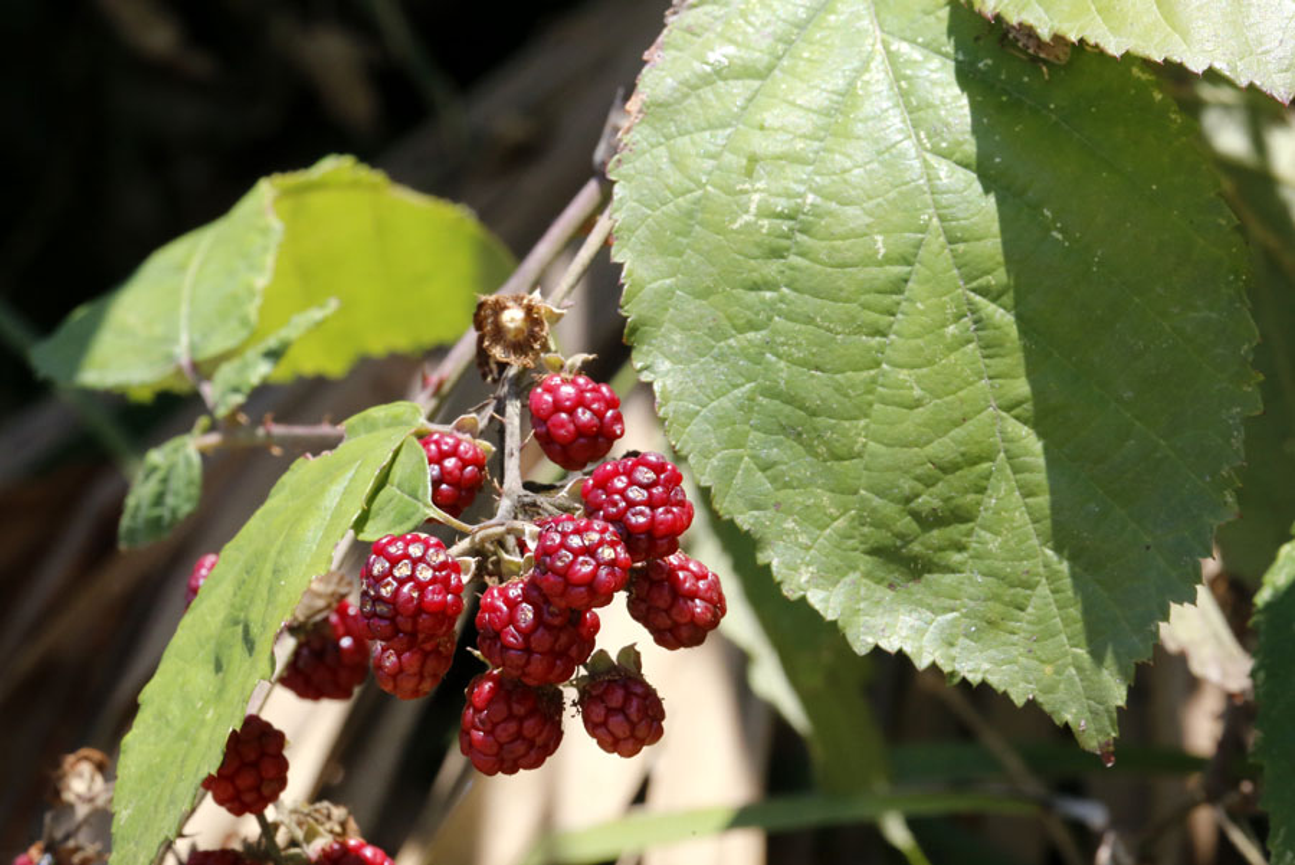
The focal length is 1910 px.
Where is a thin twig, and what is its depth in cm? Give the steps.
Position in the image: (510, 445)
Endpoints: (507, 521), (512, 367)
Size in pixels = sqrt((512 - 507)^2 + (521 - 367)^2) = 154 px
True size ≈ 1.8 cm
Distance = focal length * true size / size in pixels = 1910 * 1.8 / 154 = 22.3 cm
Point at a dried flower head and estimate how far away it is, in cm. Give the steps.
Position in the image: (511, 331)
Endpoints: (476, 361), (544, 302)
Size in pixels = sqrt((544 - 476)^2 + (361 - 302)^2) = 90 px
True size ≈ 1.0 cm
Distance = focal length * true size / size in pixels = 1910 * 1.0 / 90 = 21.2 cm
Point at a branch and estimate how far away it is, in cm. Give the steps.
Position in the image: (274, 436)
Endpoints: (194, 441), (344, 433)
Size in pixels = sqrt((344 - 194)^2 + (441 - 433)^2) = 150 px
True size ≈ 2.1 cm
Distance = focal length * true size / size in pixels = 1910 * 2.1 / 150 = 26.7 cm
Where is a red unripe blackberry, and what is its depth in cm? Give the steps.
Position in the image: (533, 633)
Endpoints: (478, 609), (587, 658)
Size in pixels = sqrt((587 - 478)^2 + (658 - 609)^2) = 120 px
True size ≈ 1.3 cm
Distance = focal length * true size / size in pixels = 1910 * 1.3 / 120 = 20.7 cm
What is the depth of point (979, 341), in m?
0.22
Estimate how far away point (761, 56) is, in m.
0.23
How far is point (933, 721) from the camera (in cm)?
38.5
